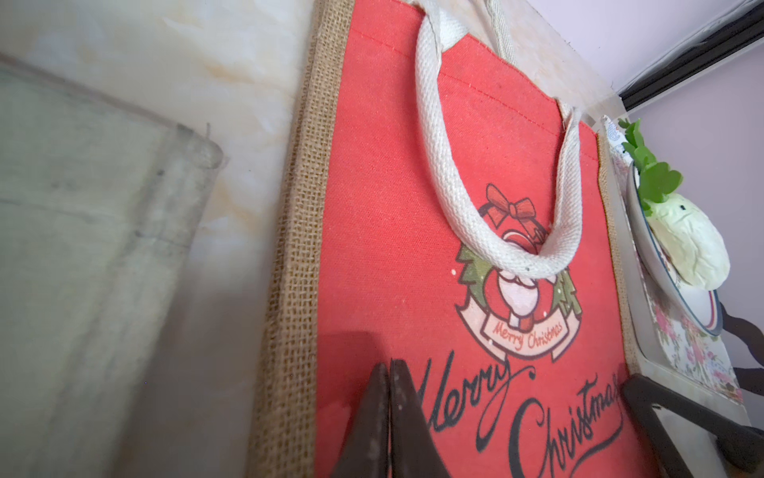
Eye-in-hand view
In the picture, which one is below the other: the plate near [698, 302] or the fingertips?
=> The fingertips.
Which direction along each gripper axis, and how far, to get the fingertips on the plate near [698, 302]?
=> 38.3 cm to the right / 13.4 cm down / 18.9 cm forward.
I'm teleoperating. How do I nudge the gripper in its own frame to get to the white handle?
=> 6.1 cm to the right / 1.6 cm up / 5.2 cm forward.
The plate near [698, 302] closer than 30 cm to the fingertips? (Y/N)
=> N.
